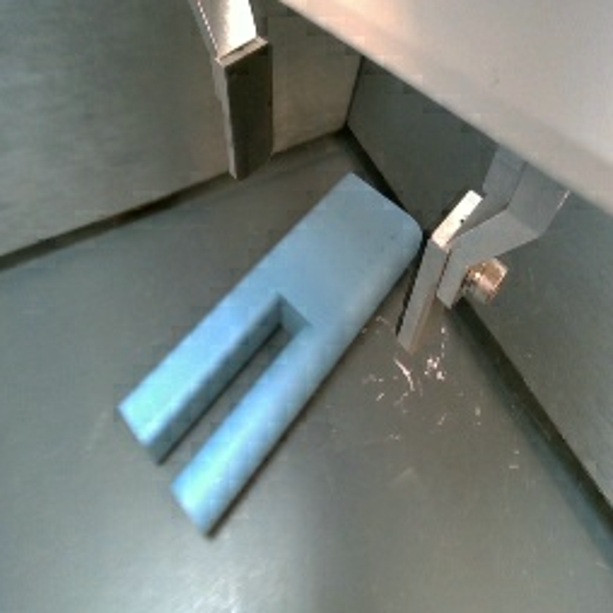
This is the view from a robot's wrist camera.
- Compute the depth of the surface at (x=66, y=165) in camera coordinates. Roughly is fine.
- 8 inches
- How far away from the viewer does the surface at (x=517, y=312) sit? Roughly is fine.
- 7 inches
- distance the surface at (x=66, y=165) and the surface at (x=114, y=517)
Roughly is fine.
- 6 inches
- How much is the distance from the surface at (x=148, y=85) to the surface at (x=517, y=312)? Roughly is fine.
- 8 inches
- Which object lies further away from the lens, the surface at (x=194, y=544) or the surface at (x=148, y=85)?
- The surface at (x=148, y=85)
